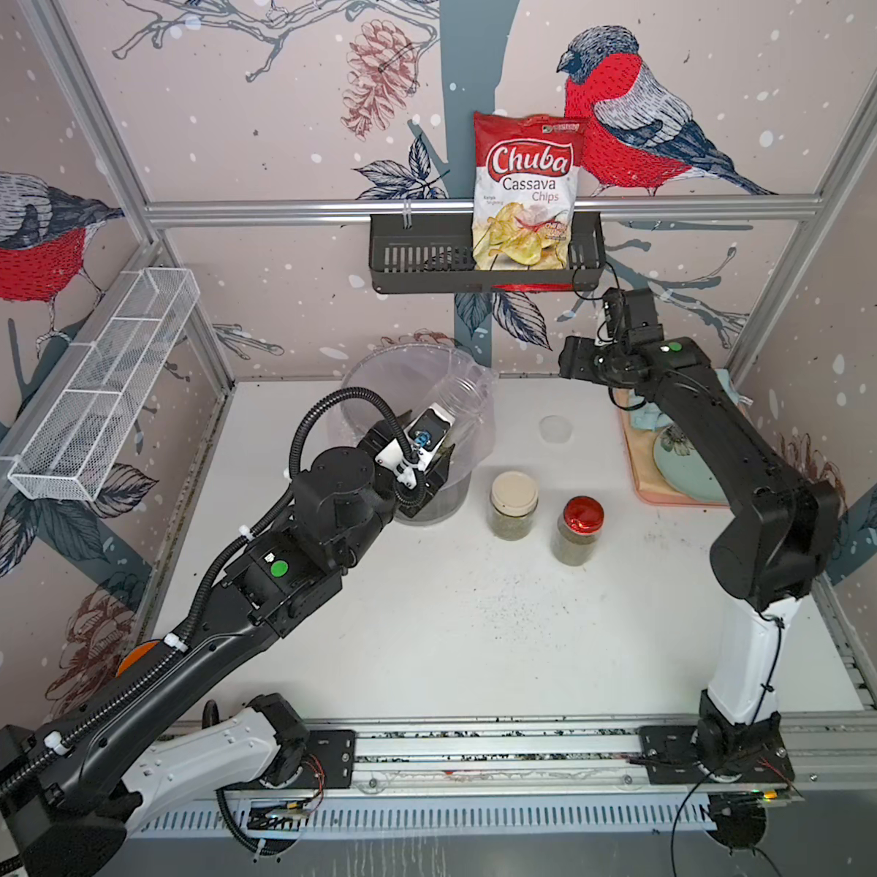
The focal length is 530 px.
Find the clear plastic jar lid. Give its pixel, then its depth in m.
(554, 429), 1.154 m
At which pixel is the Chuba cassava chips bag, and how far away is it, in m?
(526, 165), 0.858 m
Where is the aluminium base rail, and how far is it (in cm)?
(392, 753), 76.2 cm
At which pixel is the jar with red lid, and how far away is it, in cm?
(581, 517), 85.5 cm
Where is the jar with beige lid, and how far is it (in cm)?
(513, 493), 91.0 cm
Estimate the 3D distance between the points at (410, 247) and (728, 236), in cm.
61.8
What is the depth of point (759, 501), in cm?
51.7
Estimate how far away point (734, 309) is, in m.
1.154
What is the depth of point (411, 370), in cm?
96.1
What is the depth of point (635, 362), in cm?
65.8
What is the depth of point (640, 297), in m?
0.696
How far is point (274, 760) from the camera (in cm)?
62.8
